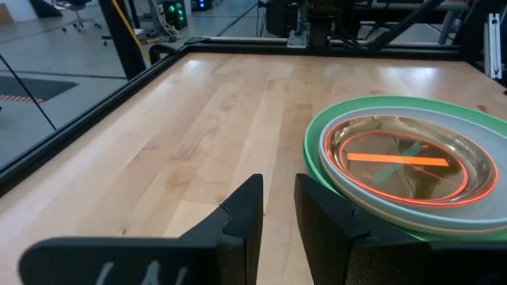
What's the approach-axis offset to the green plate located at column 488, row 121 from the fingertips? (Unit: inches) -> 8.4 in
Is the green plate positioned to the left or right of the gripper in this frame? -> right
